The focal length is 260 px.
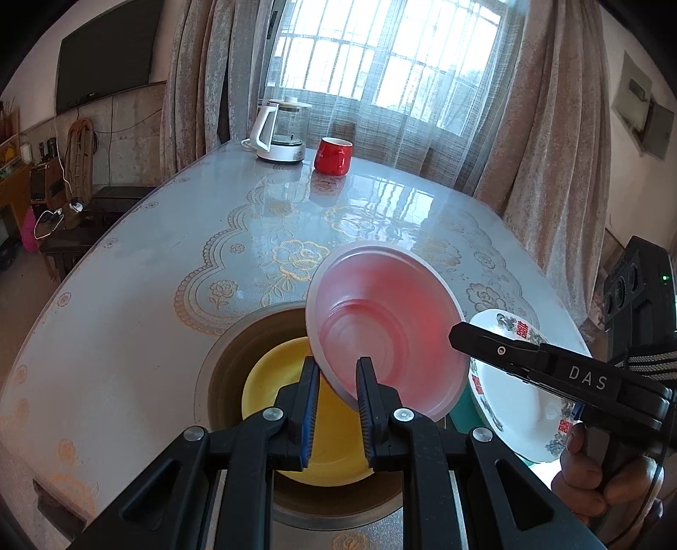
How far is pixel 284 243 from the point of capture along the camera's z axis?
35.8 cm

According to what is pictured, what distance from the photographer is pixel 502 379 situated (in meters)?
0.253

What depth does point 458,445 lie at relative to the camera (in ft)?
0.219

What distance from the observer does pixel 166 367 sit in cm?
19.3

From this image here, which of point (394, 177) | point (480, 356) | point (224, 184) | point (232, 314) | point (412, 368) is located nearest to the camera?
point (480, 356)

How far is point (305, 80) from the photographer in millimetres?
817

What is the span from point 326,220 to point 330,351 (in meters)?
0.317

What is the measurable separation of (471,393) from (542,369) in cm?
11.4

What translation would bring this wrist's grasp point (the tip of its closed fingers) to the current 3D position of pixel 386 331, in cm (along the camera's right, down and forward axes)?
(3.7, -0.8, 5.7)

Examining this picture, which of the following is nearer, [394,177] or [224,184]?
[224,184]

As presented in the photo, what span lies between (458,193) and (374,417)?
95.3 centimetres

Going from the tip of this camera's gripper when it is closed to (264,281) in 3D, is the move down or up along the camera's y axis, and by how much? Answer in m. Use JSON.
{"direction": "up", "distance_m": 0.051}

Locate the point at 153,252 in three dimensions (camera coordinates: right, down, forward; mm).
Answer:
(-249, -58, 286)

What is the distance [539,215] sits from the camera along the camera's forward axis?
2.580 ft

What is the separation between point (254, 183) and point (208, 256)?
0.252m

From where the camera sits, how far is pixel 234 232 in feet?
1.160

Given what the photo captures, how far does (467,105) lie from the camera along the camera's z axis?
0.800m

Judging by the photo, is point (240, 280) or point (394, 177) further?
point (394, 177)

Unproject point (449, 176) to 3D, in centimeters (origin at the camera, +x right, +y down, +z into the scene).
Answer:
(51.7, -54.0, 101.8)

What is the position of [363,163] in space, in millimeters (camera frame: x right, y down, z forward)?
(86, -423, 758)

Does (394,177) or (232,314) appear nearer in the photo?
(232,314)

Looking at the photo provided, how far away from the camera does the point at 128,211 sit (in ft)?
1.110

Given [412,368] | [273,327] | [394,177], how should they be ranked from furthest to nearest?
[394,177], [273,327], [412,368]

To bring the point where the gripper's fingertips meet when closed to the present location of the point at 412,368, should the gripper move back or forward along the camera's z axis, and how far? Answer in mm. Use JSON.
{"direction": "forward", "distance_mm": 44}

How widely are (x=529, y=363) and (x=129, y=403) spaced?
0.285m

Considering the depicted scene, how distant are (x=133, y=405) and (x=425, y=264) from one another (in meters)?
0.266

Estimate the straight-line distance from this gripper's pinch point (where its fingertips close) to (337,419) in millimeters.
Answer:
87
